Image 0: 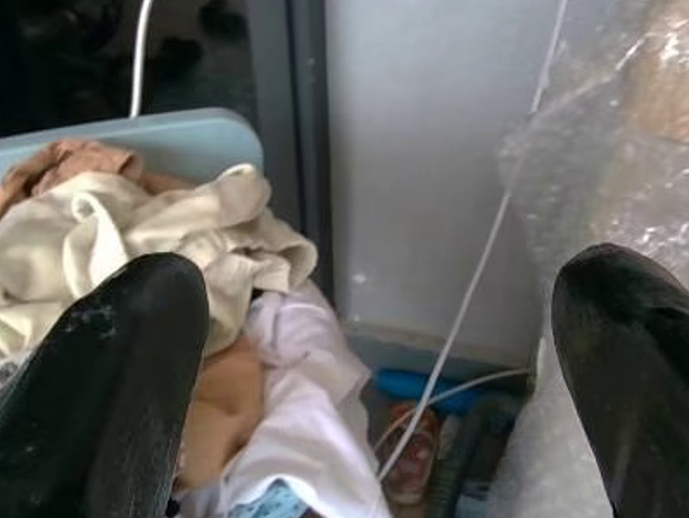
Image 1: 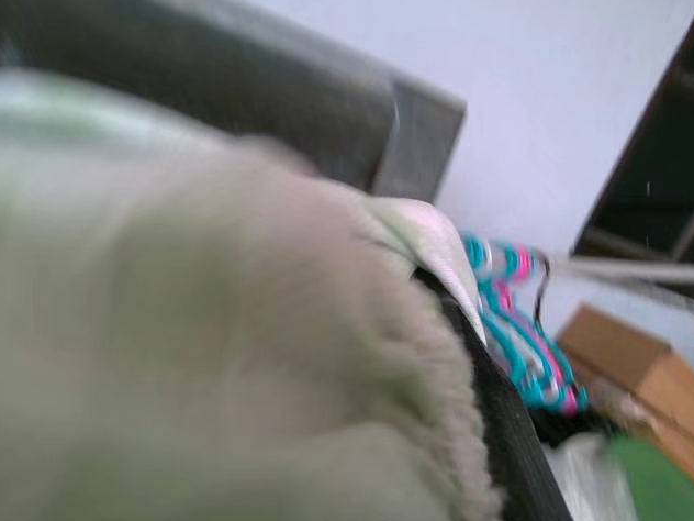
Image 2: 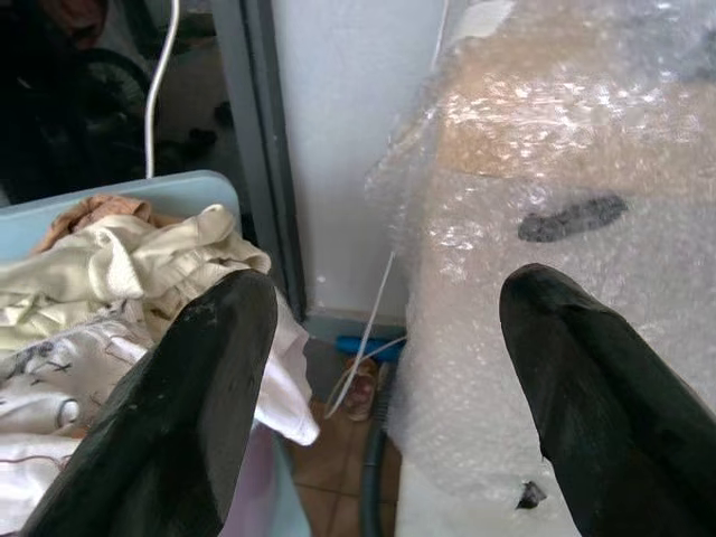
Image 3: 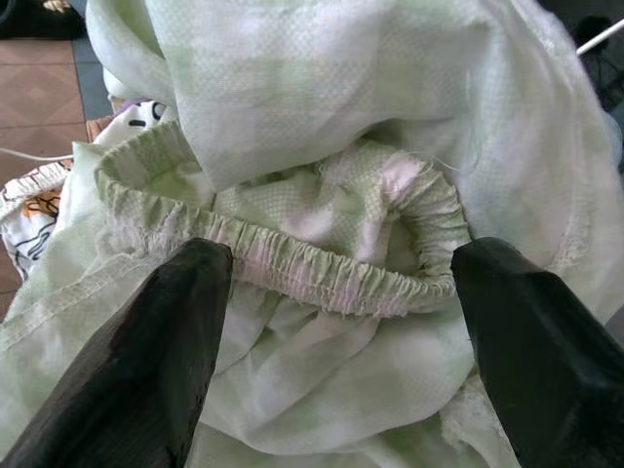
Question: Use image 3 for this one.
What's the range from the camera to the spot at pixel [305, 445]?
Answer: 12.2cm

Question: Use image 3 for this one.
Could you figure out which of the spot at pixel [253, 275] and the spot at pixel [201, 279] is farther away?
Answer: the spot at pixel [253, 275]

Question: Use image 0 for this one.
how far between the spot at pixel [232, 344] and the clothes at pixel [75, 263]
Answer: 9.5cm

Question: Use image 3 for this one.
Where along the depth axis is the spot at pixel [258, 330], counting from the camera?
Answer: 11.1cm

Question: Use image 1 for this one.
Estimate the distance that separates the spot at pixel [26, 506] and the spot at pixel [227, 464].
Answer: 3.8cm

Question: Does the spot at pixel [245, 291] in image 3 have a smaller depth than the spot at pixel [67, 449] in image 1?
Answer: no

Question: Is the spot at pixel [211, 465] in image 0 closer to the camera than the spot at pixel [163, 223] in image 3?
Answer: no

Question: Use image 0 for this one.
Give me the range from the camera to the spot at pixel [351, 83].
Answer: 83.6cm

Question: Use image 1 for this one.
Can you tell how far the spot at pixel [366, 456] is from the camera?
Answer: 7.2cm

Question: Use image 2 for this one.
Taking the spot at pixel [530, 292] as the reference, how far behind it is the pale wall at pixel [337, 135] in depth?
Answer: 72.0cm

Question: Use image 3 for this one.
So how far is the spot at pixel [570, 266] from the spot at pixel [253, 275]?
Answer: 8.5cm

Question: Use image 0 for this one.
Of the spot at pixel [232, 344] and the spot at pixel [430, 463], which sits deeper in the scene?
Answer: the spot at pixel [430, 463]

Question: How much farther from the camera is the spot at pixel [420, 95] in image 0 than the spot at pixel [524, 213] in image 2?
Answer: 58.3cm

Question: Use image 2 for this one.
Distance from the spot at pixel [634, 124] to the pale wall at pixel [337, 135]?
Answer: 64.8cm

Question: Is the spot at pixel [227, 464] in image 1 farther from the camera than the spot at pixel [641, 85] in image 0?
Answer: no

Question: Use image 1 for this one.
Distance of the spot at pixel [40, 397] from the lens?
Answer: 8.7cm

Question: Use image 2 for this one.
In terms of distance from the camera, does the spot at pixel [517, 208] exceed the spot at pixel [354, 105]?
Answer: no

